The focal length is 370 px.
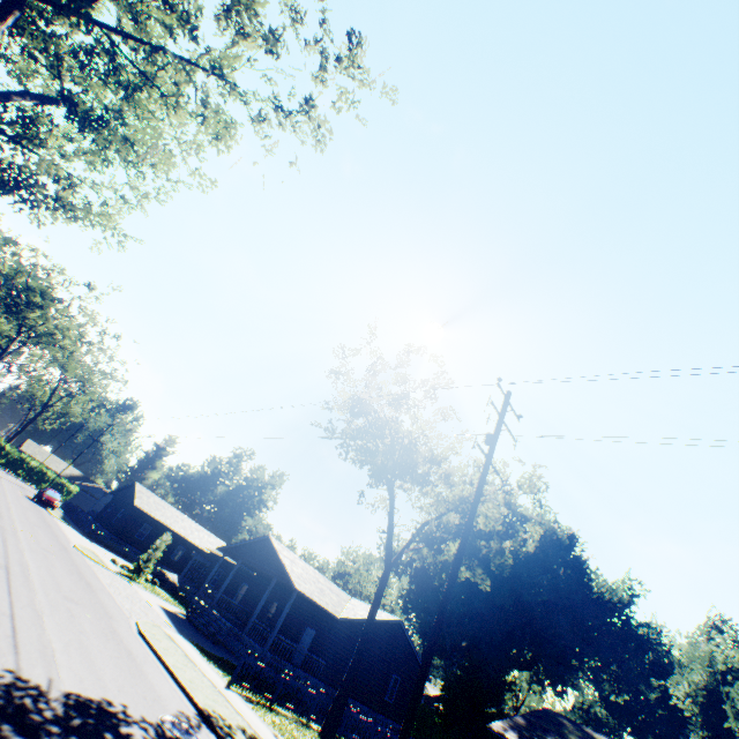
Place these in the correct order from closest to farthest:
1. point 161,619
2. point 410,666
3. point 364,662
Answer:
point 161,619
point 364,662
point 410,666

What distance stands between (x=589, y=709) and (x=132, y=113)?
9414cm

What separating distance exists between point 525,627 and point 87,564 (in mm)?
41470

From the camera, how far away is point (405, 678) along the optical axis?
28578mm

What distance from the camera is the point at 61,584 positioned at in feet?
46.9

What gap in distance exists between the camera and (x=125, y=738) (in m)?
6.92

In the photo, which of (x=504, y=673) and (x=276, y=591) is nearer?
(x=276, y=591)

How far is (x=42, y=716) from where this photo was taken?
6.08m

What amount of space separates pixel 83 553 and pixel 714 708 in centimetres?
6019

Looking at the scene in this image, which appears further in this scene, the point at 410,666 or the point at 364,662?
the point at 410,666

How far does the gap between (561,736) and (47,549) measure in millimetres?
26750

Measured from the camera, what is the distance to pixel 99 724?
22.5ft

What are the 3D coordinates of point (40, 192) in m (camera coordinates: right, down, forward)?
(-13.95, -7.53, 15.69)

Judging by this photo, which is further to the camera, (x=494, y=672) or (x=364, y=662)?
(x=494, y=672)

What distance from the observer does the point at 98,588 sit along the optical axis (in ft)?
57.2

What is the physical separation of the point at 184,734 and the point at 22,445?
96131 millimetres

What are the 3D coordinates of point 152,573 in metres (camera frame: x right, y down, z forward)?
(-22.85, 21.51, 39.00)

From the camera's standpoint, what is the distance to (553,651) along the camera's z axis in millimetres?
39844

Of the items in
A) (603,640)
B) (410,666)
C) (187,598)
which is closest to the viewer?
(410,666)

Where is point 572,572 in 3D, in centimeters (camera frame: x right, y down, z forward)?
(2266, 2266, 4131)

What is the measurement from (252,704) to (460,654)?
41169mm

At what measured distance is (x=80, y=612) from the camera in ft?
40.9

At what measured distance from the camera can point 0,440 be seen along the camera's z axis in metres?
57.5
